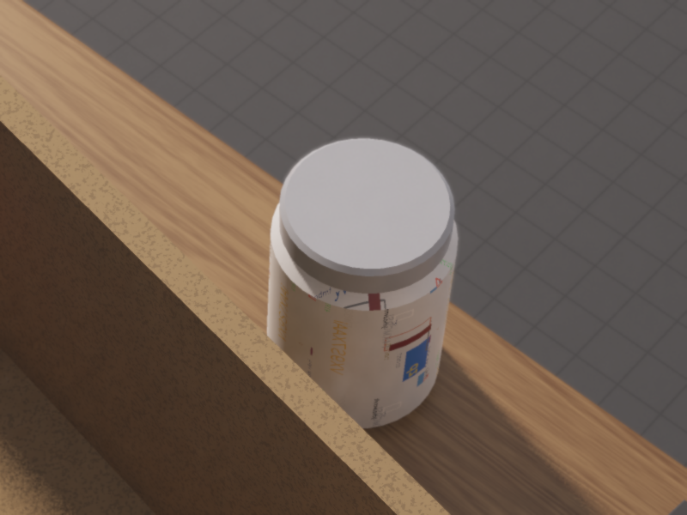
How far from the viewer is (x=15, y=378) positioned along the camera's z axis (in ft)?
2.81

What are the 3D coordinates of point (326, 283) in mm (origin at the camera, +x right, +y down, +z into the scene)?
(-6, 10, 778)

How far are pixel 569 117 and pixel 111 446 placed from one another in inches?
41.82

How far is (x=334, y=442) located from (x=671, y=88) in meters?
1.25

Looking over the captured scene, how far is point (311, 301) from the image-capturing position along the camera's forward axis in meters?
0.79

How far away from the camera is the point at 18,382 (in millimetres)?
856

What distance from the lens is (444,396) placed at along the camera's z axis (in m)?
0.87

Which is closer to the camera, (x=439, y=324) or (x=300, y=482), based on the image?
(x=300, y=482)

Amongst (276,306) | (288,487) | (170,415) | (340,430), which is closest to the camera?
(340,430)

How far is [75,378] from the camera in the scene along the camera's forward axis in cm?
81.0

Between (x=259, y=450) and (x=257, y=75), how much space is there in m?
1.16

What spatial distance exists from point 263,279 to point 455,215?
2.828 ft

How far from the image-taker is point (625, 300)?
1.70 metres

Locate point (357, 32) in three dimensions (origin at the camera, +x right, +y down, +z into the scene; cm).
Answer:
(1.3, -20.4, 187.1)

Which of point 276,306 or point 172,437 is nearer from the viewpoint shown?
point 172,437

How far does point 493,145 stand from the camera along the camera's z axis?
179.8 cm

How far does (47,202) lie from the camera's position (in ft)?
2.39

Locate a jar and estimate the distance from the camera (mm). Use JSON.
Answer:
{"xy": [363, 275], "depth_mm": 768}
